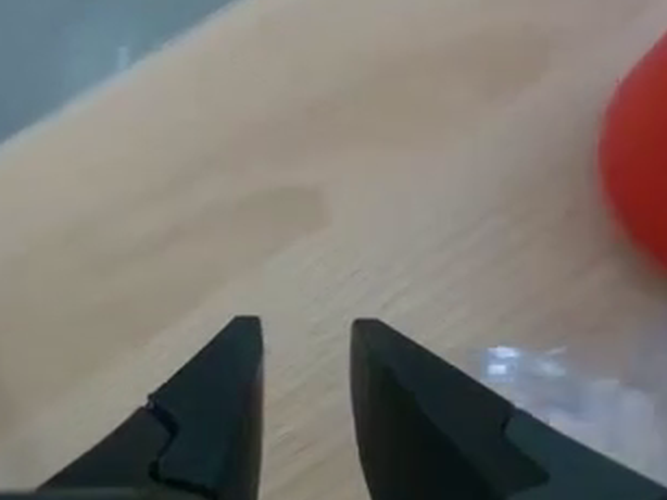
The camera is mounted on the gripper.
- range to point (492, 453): 2.7 inches.
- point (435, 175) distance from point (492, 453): 6.8 inches.
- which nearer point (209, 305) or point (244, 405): Point (244, 405).
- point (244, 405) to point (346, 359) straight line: 5.7 inches.
